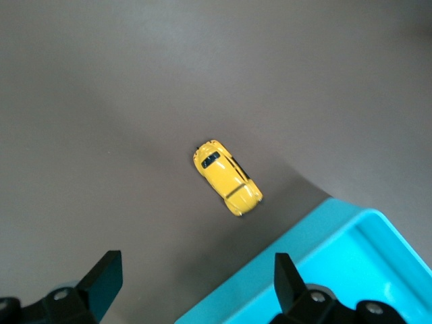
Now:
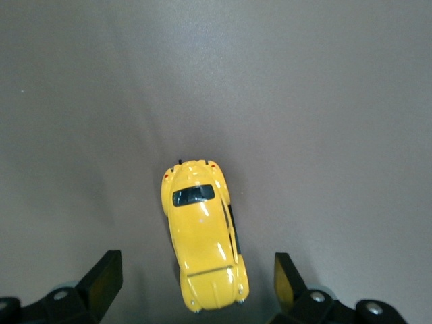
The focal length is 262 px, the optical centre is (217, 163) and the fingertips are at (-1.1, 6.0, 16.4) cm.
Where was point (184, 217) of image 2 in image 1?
[212, 171]
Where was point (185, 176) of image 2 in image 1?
[203, 153]
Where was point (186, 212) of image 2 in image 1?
[211, 169]
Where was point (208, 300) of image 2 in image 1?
[243, 206]
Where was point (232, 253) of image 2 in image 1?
[242, 178]
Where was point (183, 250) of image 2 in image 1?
[219, 187]
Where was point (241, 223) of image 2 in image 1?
[242, 162]
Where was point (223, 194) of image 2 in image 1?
[224, 152]
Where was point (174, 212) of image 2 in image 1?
[205, 171]
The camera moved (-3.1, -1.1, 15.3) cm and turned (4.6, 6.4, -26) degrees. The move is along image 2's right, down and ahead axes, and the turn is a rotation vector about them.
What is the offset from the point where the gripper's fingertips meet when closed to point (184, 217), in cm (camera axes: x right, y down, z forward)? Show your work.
In image 1: (212, 171)
Lens distortion: small
Corrected for the turn = (212, 171) rotated by (-4.6, -6.4, 26) degrees = (176, 182)
Parallax in y = 182 − 217 = -35 px
Pixels from centre = 182 − 163 = 19 px
Depth = (focal length × move down − pixels from centre × move ahead) / parallax = (262 × (-1.1) − 19 × 15.3) / (-35) = (-288.2 − 290.7) / (-35) = -578.9 / (-35) = 16.5 cm
Right of the camera = (x − centre x) × depth / focal length = (184 − 217) × 16.5 / 262 = -2.1 cm
Down from the camera = (y − centre y) × depth / focal length = (217 − 163) × 16.5 / 262 = 3.4 cm
Offset = (right, down, depth) − fingertips = (-2.1, 3.4, 16.5) − (-1.1, 6.0, 16.4) = (-1.0, -2.6, 0.1) cm
Between the fingers? no
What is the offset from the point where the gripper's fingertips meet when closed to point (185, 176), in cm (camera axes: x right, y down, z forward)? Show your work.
In image 1: (203, 153)
Lens distortion: small, but the shift is too small to rely on once the turn is undone
Depth by eye ≈ 17.2 cm
Right of the camera = (x − centre x) × depth / focal length = (185 − 217) × 17.2 / 262 = -2.1 cm
Down from the camera = (y − centre y) × depth / focal length = (176 − 163) × 17.2 / 262 = 0.9 cm
Offset = (right, down, depth) − fingertips = (-2.1, 0.9, 17.2) − (-1.1, 6.0, 16.4) = (-1.0, -5.1, 0.8) cm
Between the fingers? no
